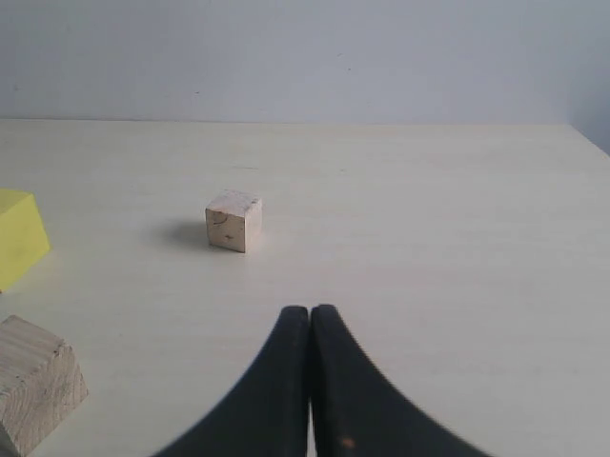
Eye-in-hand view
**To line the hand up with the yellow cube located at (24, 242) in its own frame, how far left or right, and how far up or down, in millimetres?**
left 235 mm; down 92 mm

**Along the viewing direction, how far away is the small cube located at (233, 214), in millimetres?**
417 mm

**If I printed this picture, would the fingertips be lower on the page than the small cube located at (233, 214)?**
yes

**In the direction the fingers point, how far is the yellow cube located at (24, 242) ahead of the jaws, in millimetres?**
268 mm

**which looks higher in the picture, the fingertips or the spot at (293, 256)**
the spot at (293, 256)

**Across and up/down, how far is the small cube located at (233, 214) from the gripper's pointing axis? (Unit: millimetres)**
left 60 mm; down 76 mm

